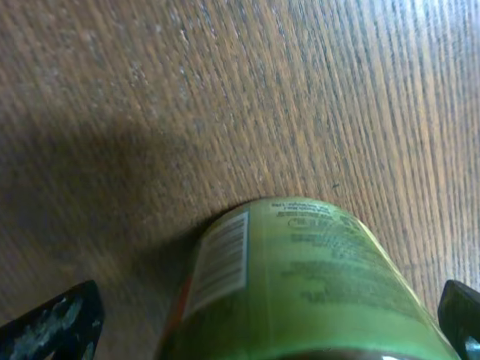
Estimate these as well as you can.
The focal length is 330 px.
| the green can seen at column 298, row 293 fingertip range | 0.04 metres |
